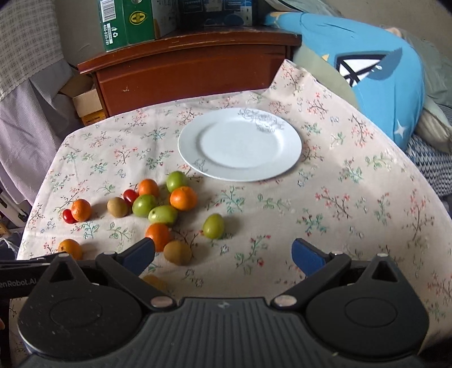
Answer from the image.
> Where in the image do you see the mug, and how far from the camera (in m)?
The camera can't see the mug from here.
> Could you estimate how far the cloth at 325,226 is from the camera? (in m) Tell me briefly.
Close to 0.237 m.
> Locate a green fruit with one point.
214,226
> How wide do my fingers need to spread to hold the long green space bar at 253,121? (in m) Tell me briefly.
I can't see the long green space bar here.
